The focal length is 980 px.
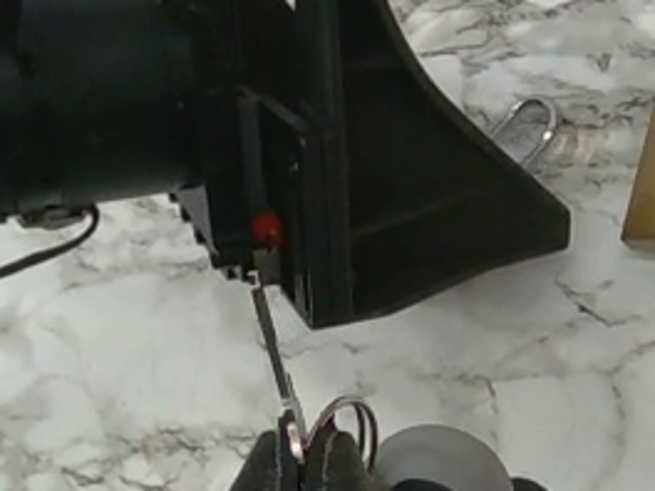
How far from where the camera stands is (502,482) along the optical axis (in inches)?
6.45

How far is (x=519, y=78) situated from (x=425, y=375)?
111 mm

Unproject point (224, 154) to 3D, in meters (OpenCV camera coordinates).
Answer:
(-0.025, -0.022, 0.243)

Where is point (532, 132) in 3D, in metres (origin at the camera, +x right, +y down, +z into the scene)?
(0.070, -0.038, 0.335)

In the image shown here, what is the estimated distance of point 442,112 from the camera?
24.0 centimetres

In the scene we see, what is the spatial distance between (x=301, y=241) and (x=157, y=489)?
0.19 metres

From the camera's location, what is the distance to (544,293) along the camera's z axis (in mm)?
308

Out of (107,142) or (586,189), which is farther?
(586,189)

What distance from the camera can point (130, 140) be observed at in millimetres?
243

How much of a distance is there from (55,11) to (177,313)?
0.650ft

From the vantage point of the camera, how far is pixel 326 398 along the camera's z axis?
34.8cm

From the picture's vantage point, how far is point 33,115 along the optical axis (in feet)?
0.76

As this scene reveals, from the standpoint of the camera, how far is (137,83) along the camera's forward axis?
23.9 cm

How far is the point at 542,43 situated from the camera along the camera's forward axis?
348 millimetres

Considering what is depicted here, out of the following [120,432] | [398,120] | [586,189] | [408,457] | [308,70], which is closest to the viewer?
[408,457]

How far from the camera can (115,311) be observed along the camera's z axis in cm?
44.5

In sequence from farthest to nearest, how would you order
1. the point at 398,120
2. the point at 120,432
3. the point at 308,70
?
the point at 120,432
the point at 398,120
the point at 308,70

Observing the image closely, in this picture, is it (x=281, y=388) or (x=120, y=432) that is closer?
(x=281, y=388)

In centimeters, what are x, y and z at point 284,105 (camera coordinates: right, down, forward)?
(-1.0, -3.3, 23.6)

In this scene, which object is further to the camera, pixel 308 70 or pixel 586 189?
pixel 586 189

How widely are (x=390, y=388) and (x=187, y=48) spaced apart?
0.14m

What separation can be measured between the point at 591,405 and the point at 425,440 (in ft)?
0.44

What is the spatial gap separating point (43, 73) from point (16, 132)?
1.5 cm
